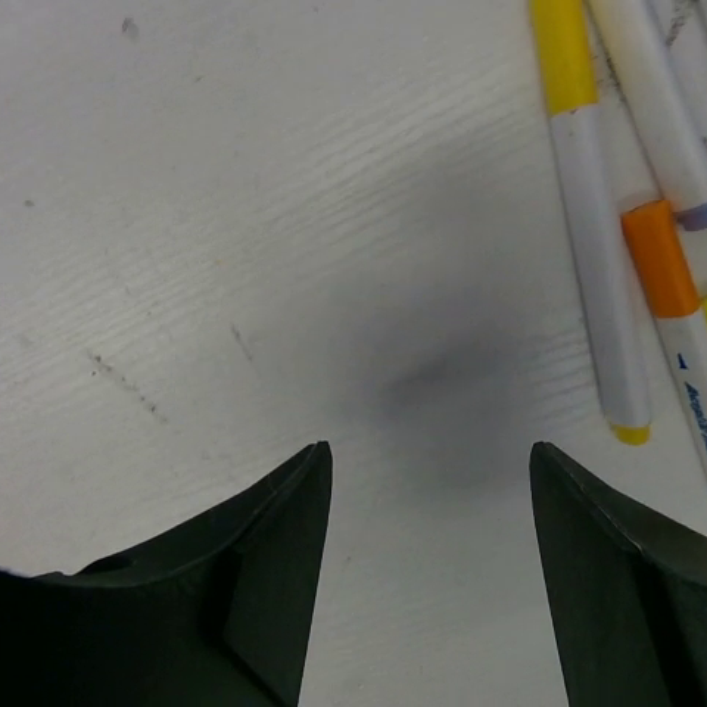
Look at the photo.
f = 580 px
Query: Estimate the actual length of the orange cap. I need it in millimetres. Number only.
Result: 31
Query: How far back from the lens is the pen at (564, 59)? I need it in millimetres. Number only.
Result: 140
